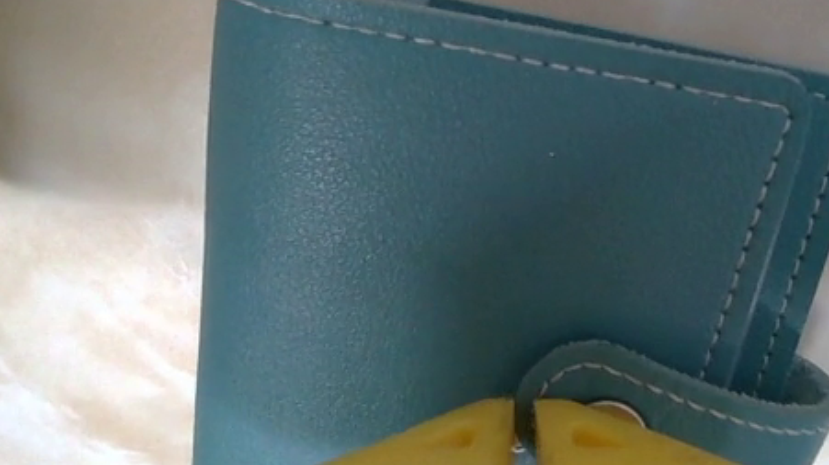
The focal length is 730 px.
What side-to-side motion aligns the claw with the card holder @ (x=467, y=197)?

7 millimetres left

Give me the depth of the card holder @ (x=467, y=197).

83 millimetres

